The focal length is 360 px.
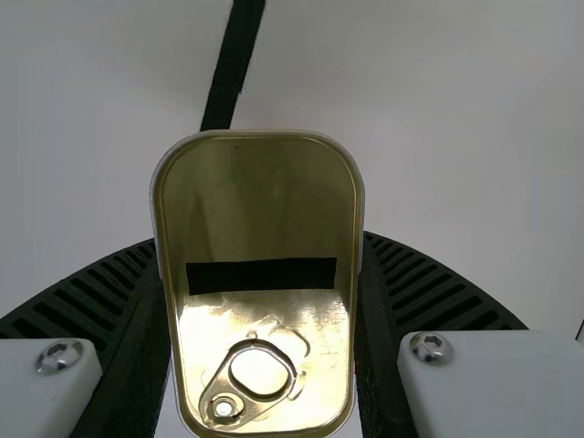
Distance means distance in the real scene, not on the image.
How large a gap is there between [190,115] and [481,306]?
0.678 ft

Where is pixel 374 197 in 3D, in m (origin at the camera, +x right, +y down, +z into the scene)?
(0.057, -0.015, 0.251)

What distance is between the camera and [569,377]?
5.8 centimetres

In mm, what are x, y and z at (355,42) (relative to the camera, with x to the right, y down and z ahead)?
(41, -115, 233)

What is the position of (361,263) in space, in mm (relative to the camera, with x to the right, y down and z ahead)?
(20, 13, 101)

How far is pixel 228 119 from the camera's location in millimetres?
235

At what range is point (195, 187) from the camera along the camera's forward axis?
0.094m

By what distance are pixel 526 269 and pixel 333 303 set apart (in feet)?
0.777

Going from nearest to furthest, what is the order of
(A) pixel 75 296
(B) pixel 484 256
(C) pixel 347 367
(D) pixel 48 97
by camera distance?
1. (A) pixel 75 296
2. (C) pixel 347 367
3. (D) pixel 48 97
4. (B) pixel 484 256

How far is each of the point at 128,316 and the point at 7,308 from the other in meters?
0.231

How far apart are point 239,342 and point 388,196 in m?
0.178

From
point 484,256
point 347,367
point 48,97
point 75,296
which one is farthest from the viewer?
point 484,256

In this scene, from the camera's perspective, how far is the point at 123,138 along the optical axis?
23.1 centimetres

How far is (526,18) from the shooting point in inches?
9.41

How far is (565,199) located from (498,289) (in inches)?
3.25

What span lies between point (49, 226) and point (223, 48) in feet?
0.537

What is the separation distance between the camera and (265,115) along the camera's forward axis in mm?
236

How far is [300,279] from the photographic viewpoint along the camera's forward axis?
100 millimetres

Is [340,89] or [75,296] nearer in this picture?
[75,296]

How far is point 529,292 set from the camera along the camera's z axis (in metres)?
0.273

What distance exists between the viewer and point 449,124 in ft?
0.809

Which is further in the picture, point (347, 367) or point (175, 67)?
point (175, 67)

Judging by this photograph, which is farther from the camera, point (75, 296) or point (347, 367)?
point (347, 367)
